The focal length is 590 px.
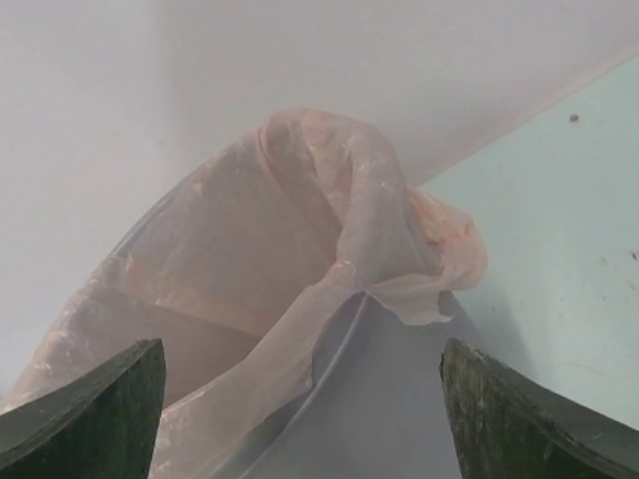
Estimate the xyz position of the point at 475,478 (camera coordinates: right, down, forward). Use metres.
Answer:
(0.033, 0.050, 0.121)

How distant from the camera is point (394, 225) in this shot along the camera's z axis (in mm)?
223

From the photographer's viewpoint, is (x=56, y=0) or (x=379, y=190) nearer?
(x=379, y=190)

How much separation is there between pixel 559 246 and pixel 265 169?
11.28 inches

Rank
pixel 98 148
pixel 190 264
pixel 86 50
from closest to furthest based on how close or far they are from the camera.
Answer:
pixel 190 264
pixel 86 50
pixel 98 148

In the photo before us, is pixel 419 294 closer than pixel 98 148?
Yes

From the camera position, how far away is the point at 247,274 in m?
0.40

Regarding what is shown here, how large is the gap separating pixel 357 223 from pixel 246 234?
18.0 centimetres

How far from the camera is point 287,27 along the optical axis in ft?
1.98

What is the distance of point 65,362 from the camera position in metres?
0.35

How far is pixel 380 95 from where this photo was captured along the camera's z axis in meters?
0.65

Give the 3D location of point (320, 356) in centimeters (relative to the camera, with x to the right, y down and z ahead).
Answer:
(0.0, 3.9, 19.5)

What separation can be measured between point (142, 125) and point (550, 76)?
445 mm

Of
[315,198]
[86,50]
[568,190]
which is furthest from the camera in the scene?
[86,50]

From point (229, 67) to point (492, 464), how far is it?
0.58m

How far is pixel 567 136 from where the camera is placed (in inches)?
23.60

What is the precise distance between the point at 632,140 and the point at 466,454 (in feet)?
1.64

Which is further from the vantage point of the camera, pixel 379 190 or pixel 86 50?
pixel 86 50

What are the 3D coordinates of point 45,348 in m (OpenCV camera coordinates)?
(-0.168, 0.067, 0.353)

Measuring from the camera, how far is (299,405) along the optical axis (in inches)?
7.63

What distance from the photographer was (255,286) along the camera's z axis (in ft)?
1.31

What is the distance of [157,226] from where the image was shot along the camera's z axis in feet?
1.26

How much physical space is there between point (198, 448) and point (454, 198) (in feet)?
1.68
